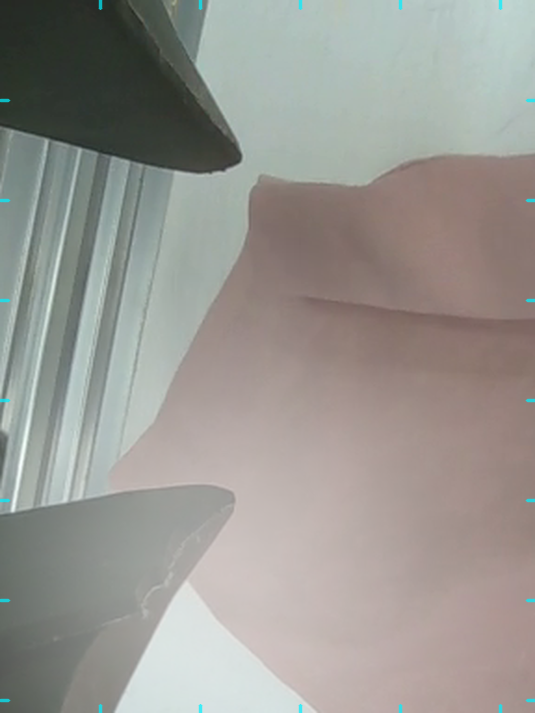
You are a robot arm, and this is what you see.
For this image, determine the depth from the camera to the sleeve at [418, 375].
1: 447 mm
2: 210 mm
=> 2
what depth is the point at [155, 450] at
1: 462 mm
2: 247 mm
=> 2
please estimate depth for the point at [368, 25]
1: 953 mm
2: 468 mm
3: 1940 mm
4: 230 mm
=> 4
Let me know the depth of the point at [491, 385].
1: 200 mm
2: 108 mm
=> 1
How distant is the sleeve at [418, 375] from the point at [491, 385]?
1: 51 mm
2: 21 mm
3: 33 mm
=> 2
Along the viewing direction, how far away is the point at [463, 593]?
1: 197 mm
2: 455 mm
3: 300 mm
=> 1
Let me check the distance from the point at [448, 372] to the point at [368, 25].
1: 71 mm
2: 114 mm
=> 2
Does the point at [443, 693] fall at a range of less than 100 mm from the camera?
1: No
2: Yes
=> 1
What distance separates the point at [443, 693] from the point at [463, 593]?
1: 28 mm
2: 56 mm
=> 1
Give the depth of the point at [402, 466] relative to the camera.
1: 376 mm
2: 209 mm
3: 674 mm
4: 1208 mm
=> 2
